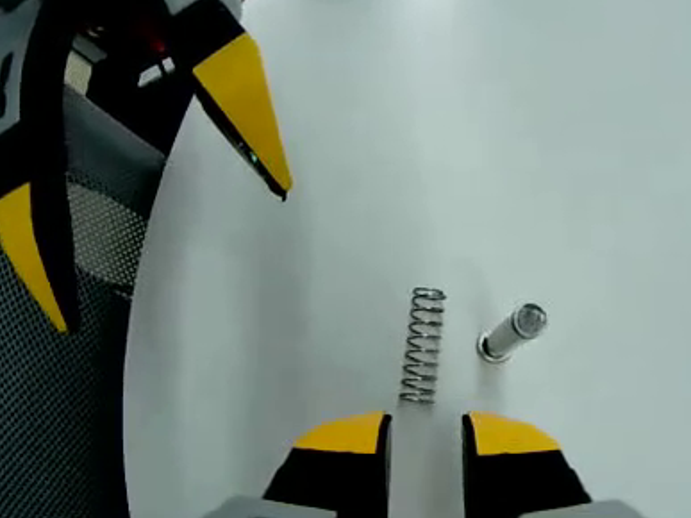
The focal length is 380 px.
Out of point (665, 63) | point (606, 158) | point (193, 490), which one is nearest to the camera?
point (193, 490)

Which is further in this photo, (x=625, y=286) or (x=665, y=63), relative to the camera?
(x=665, y=63)

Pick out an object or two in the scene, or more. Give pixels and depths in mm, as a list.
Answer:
- bare pin (511,329): 109 mm
- loose spring (422,345): 165 mm

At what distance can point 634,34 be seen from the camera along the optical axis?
228 mm

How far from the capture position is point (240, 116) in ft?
0.31

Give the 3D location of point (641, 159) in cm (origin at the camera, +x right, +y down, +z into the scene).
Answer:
(18.7, -6.4, 18.1)

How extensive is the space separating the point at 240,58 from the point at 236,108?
0.02m

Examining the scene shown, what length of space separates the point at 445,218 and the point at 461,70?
0.392 ft

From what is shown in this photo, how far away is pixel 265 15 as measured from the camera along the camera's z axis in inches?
11.56

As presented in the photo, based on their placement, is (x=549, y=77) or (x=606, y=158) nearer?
(x=606, y=158)

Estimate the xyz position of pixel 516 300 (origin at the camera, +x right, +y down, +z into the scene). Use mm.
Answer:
(81, 21, 166)

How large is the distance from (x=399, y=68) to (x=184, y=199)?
0.17 meters

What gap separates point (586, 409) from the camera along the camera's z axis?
5.49 inches

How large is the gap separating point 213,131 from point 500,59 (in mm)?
210

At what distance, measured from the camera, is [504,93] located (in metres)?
0.21

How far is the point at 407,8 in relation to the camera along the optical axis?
10.51 inches

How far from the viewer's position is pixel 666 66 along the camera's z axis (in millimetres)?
209

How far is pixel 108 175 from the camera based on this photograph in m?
0.22
